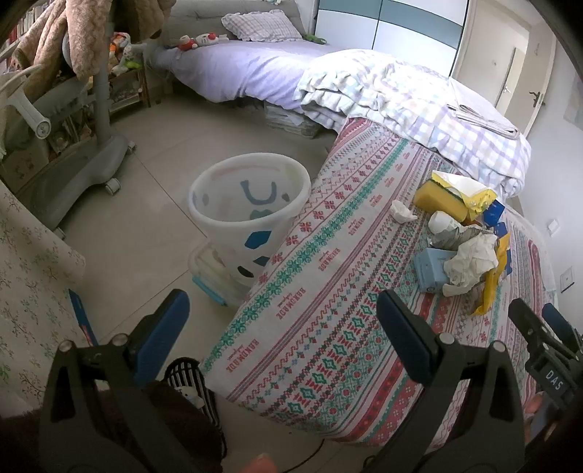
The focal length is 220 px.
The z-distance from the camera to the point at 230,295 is 0.403 m.
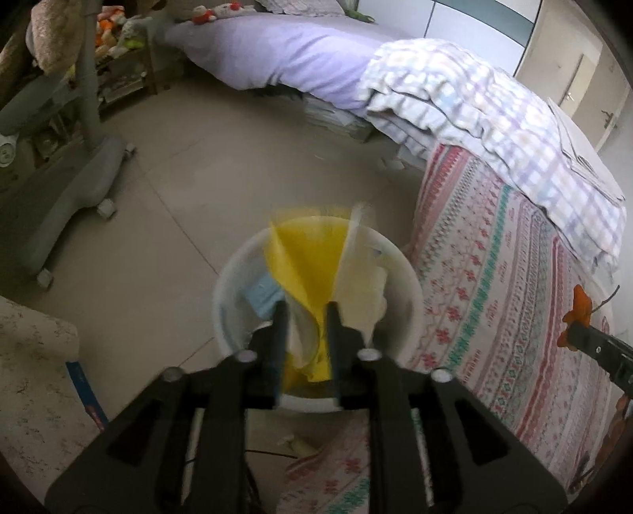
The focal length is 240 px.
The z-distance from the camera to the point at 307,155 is 0.760 m.
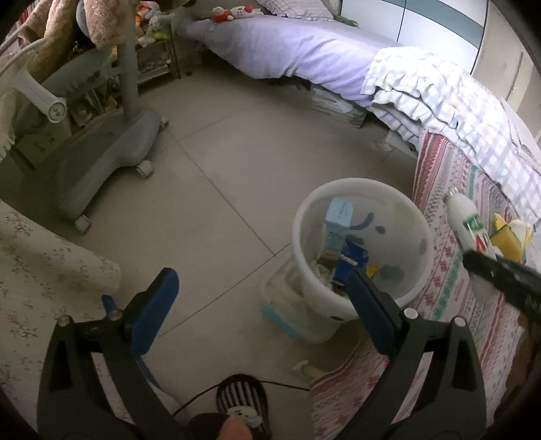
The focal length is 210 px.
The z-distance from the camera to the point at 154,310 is 0.074 m.
